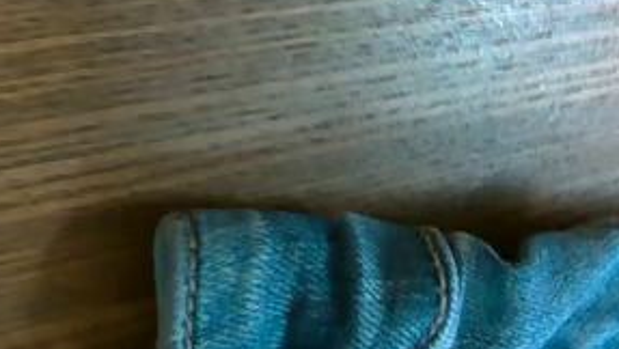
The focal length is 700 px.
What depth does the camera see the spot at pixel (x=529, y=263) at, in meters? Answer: 0.112 m, roughly.
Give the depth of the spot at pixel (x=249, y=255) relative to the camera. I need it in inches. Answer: Close to 3.4 in.
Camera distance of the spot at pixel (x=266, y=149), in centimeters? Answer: That's 9.0 cm.
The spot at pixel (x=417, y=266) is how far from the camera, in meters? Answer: It's 0.100 m away.
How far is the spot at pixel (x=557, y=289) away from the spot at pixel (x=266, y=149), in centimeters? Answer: Around 5.3 cm, point to point.
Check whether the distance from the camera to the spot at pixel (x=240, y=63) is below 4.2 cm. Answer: nope
